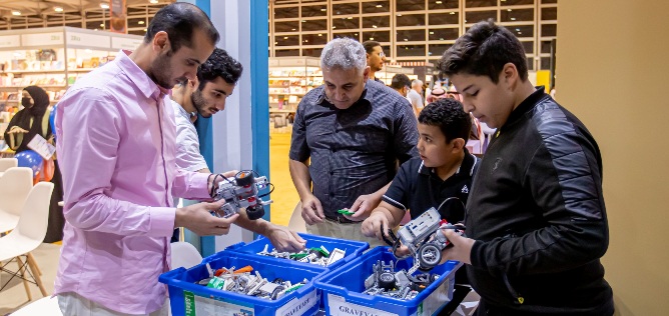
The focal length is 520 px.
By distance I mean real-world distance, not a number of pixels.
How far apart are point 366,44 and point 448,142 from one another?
3025mm

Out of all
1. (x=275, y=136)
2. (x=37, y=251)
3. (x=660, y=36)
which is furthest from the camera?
(x=275, y=136)

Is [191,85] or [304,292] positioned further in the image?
[191,85]

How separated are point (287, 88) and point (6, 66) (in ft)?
34.1

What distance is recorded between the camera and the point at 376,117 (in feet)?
8.14

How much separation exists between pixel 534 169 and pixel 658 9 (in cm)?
217

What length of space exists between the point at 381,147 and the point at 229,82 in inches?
30.1

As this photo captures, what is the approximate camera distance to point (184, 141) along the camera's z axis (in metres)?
2.28

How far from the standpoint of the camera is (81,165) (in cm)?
140

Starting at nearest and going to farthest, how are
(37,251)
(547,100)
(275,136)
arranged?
(547,100) → (37,251) → (275,136)

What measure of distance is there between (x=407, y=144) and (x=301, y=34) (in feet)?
65.9

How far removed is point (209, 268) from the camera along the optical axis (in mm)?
1798

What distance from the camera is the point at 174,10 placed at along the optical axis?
1.54 m

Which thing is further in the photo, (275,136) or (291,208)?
(275,136)

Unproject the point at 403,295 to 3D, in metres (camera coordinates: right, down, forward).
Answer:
(0.21, 0.41, 1.57)

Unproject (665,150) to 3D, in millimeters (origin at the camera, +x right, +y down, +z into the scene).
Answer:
(1805, -41, 2859)

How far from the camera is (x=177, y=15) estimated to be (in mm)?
1538

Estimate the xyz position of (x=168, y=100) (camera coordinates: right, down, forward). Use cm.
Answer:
(-58, -20, 183)

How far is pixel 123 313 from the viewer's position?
5.19 ft

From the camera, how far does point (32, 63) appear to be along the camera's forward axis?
9414mm

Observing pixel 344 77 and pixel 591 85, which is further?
pixel 591 85

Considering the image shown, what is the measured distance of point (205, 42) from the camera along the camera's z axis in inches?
63.2

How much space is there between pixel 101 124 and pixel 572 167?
119 centimetres
